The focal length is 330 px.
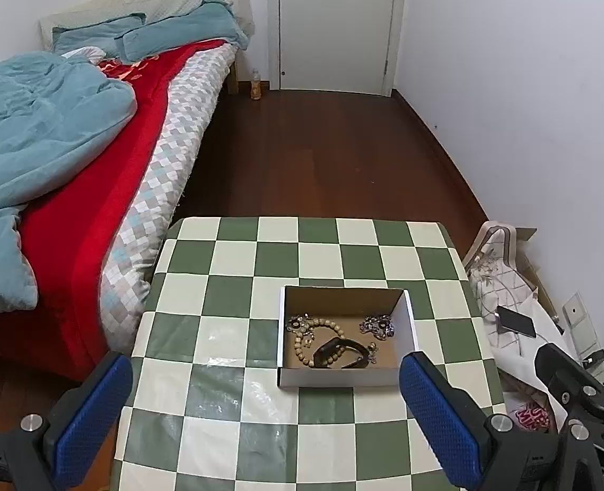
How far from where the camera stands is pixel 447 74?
56.52 inches

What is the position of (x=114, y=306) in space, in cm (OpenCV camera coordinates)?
(-30.3, 9.8, 46.1)

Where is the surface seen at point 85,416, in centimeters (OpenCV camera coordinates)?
(-5.9, 4.8, 6.6)

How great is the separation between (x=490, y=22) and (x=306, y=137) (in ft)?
3.76

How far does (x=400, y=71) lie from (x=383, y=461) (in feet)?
7.77

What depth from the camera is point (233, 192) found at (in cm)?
134.1

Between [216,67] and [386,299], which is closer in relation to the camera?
[386,299]

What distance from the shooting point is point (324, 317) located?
47.6cm

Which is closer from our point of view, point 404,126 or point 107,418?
point 107,418

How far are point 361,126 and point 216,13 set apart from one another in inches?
44.43

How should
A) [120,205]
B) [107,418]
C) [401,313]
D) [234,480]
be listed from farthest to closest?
1. [120,205]
2. [401,313]
3. [234,480]
4. [107,418]

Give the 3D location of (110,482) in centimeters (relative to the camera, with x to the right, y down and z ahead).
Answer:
(-23.1, 29.8, 27.3)

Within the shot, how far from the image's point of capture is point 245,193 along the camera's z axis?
4.416ft

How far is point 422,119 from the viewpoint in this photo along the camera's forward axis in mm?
1824

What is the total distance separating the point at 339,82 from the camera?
2170 mm

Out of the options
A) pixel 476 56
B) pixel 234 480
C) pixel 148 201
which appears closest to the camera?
pixel 234 480

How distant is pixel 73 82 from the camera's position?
0.69 m

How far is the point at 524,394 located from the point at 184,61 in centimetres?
177.1

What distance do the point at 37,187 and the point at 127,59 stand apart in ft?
4.38

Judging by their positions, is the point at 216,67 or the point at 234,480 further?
the point at 216,67

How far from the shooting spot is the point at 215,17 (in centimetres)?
153.4

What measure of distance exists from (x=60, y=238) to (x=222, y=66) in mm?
1196

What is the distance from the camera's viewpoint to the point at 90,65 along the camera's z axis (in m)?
0.77
